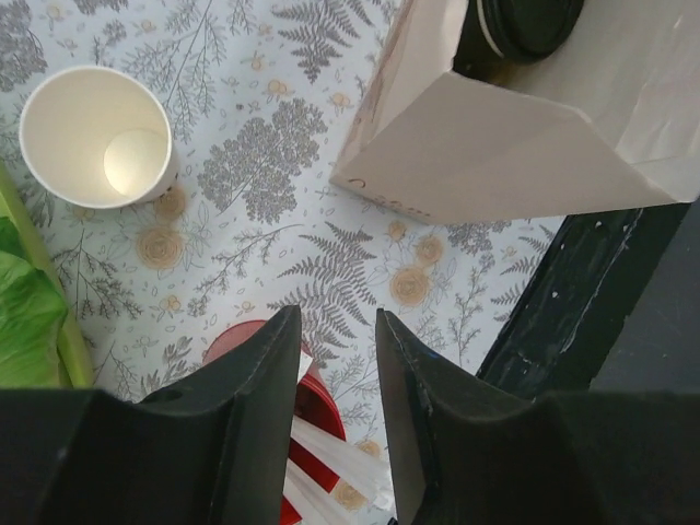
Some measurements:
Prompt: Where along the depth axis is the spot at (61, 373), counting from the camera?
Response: 28.7 centimetres from the camera.

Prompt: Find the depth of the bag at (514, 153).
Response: It's about 19.0 centimetres away.

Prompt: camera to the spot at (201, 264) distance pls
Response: Estimated at 39.0 centimetres.

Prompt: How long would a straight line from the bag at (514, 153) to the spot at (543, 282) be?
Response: Estimated: 31.3 centimetres.

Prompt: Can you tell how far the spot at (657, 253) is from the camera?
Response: Around 48.5 centimetres.

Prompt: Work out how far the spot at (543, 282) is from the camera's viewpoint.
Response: It's roughly 46.1 centimetres from the lens.

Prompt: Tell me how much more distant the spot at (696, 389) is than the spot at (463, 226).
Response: Just about 7.2 centimetres.

